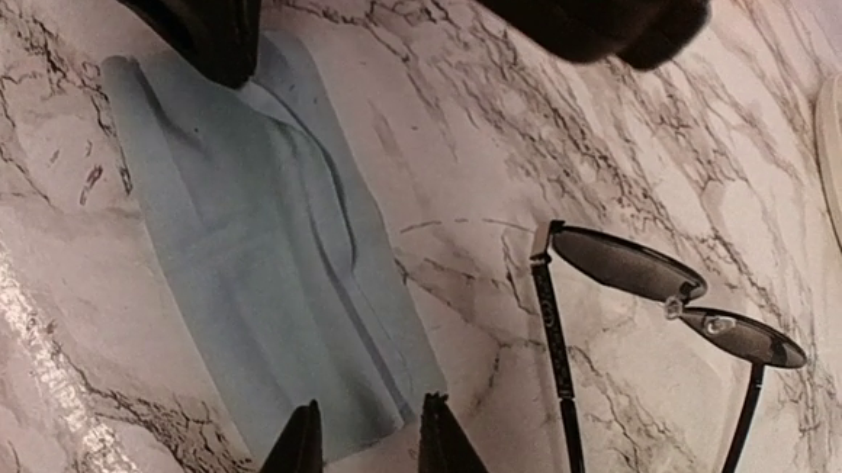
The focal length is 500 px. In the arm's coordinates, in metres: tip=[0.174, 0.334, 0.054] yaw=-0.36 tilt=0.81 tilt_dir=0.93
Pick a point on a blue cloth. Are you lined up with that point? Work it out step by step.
Blue cloth: pixel (259, 209)
Spot straight below the gripper: (326, 399)
Error right in the image ≈ -0.021 m
Error up in the image ≈ 0.055 m
Image right, in the arm's axes = (cos(yaw), sin(yaw)) = (cos(-0.36), sin(-0.36)) = (0.936, -0.352)
Image up, in the arm's axes = (-sin(yaw), cos(yaw)) = (0.352, 0.936)
Move = error right * image right + error up * image up = -0.021 * (0.936, -0.352) + 0.055 * (0.352, 0.936) = (0.000, 0.059) m
Goal = tip + move = (0.174, 0.334) + (0.000, 0.059) = (0.174, 0.393) m
Distance to move = sqrt(0.000^2 + 0.059^2) = 0.059 m
Lined up (within 0.02 m)? 0.059 >= 0.02, so no
